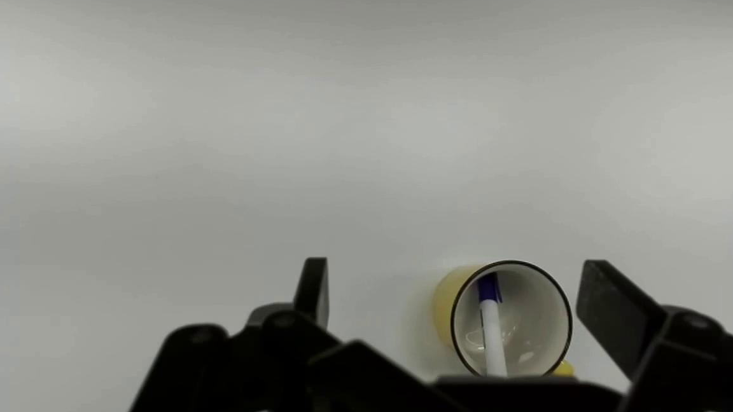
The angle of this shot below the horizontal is 83 degrees.
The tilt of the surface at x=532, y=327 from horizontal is 76 degrees.
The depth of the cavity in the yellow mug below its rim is 7.8cm.
